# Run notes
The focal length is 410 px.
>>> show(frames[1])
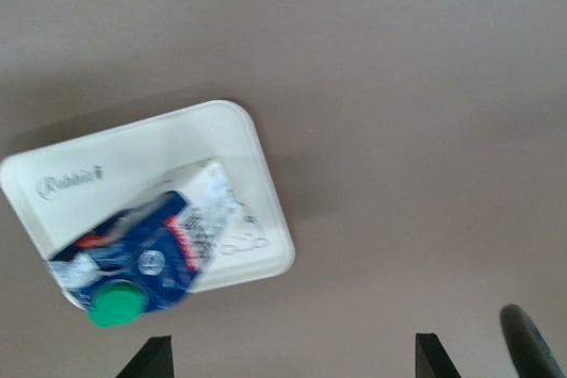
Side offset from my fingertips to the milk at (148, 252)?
10.9 centimeters left
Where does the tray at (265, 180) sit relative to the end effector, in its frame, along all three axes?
4.8 centimeters left, 3.7 centimeters up, 29.9 centimeters forward
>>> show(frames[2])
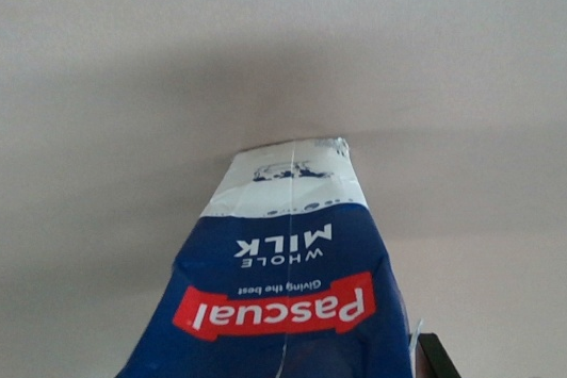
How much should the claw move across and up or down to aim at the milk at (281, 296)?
0.1 centimeters left, 3.3 centimeters up
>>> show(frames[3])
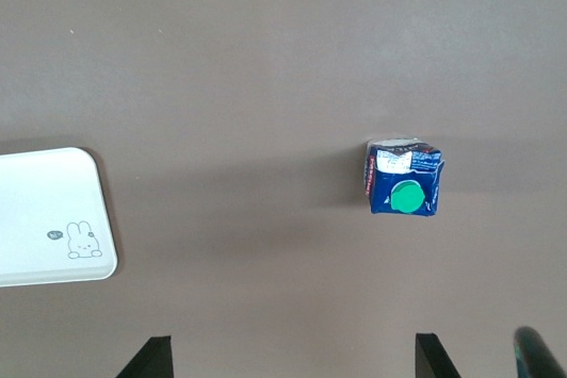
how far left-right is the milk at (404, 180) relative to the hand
10.2 centimeters right
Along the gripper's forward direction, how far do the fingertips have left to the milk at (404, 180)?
around 28.4 centimeters
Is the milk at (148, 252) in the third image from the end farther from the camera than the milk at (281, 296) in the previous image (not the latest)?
yes
